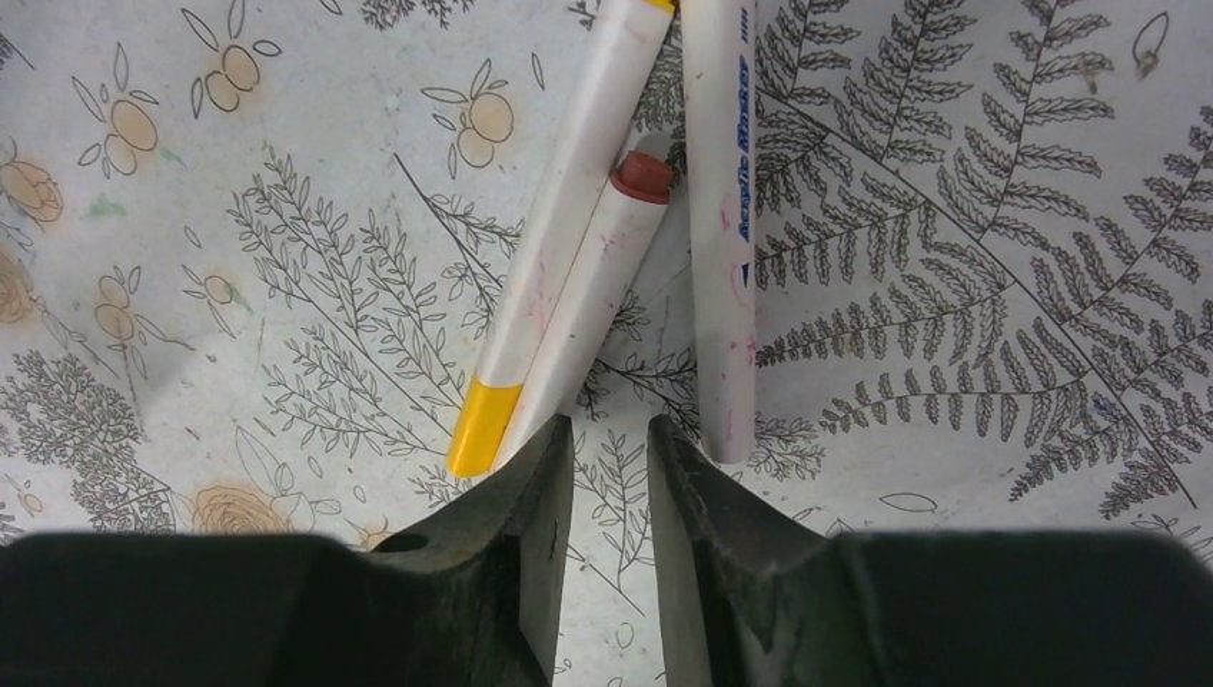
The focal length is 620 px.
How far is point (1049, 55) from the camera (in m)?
0.105
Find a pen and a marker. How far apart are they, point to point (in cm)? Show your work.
Pen: at (714, 35), depth ~ 10.6 cm
Marker: at (591, 128), depth ~ 12.1 cm
Offset across the image ~ 2.4 cm
Depth offset = 12.1 - 10.6 = 1.5 cm
Distance = sqrt(offset across the image**2 + depth offset**2) = sqrt(2.4**2 + 1.5**2) = 2.8 cm
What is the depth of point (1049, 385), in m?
0.128
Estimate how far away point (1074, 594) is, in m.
0.032
